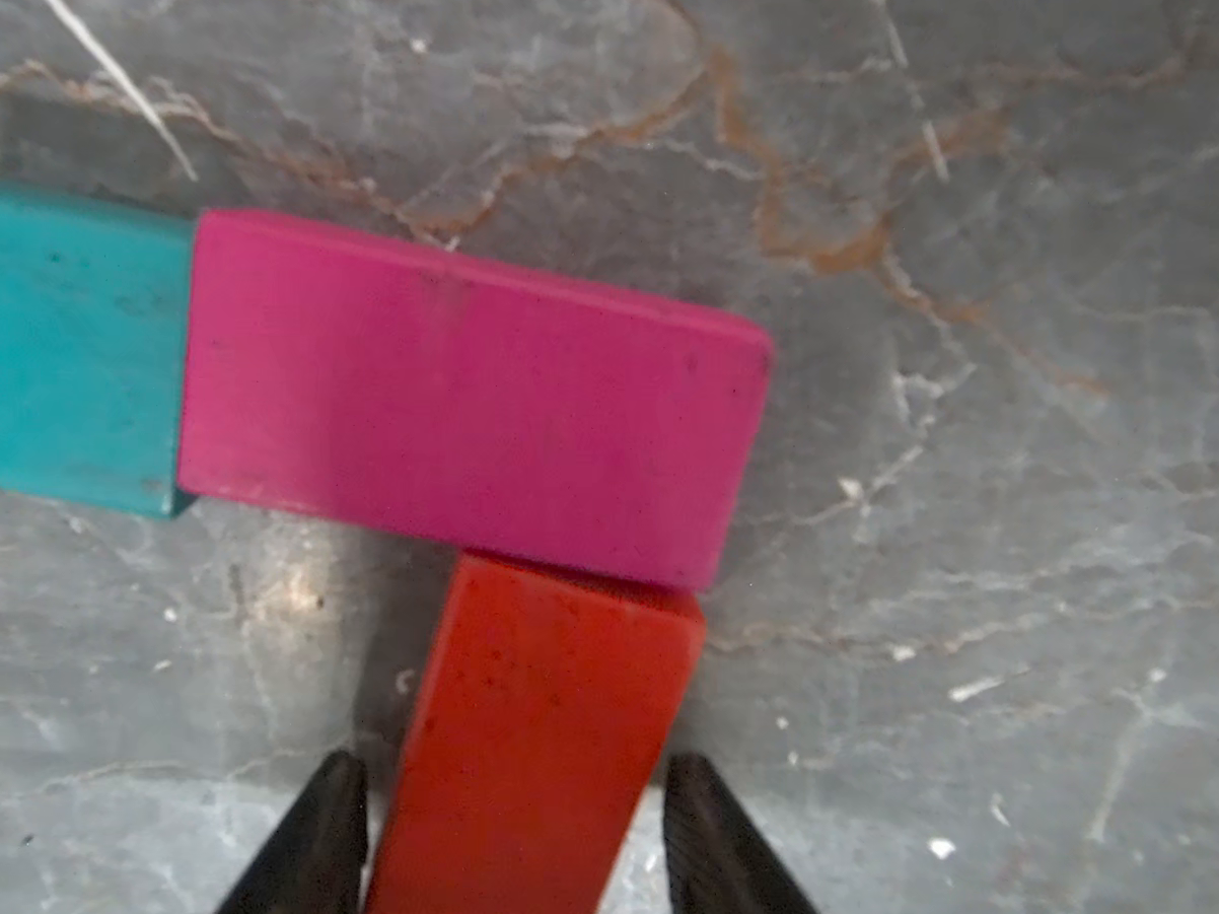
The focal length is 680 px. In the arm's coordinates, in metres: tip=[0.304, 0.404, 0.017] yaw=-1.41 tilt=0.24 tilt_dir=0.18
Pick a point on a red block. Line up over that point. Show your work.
Red block: pixel (535, 764)
Where the gripper would land: (535, 783)
Error right in the picture ≈ 0.000 m
Error up in the picture ≈ 0.012 m
Picture right, in the arm's axes = (cos(yaw), sin(yaw)) = (cos(-1.41), sin(-1.41)) = (0.160, -0.987)
Picture up, in the arm's axes = (-sin(yaw), cos(yaw)) = (0.987, 0.160)
Move = error right × picture right + error up × picture up = 0.000 × (0.160, -0.987) + 0.012 × (0.987, 0.160) = (0.012, 0.002) m
New position = tip + move = (0.304, 0.404) + (0.012, 0.002) = (0.316, 0.406) m
Distance to move = √(0.012² + 0.002²) = 0.012 m
Lined up already (within 0.02 m)? 0.012 < 0.02, so yes
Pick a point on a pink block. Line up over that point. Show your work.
Pink block: pixel (472, 385)
Where the gripper would land: (535, 783)
Error right in the picture ≈ -0.007 m
Error up in the picture ≈ 0.055 m
Picture right, in the arm's axes = (cos(yaw), sin(yaw)) = (cos(-1.41), sin(-1.41)) = (0.160, -0.987)
Picture up, in the arm's axes = (-sin(yaw), cos(yaw)) = (0.987, 0.160)
Move = error right × picture right + error up × picture up = -0.007 × (0.160, -0.987) + 0.055 × (0.987, 0.160) = (0.053, 0.016) m
New position = tip + move = (0.304, 0.404) + (0.053, 0.016) = (0.357, 0.420) m
Distance to move = √(0.053² + 0.016²) = 0.055 m
Lined up already (within 0.02 m)? 0.055 ≥ 0.02, so no
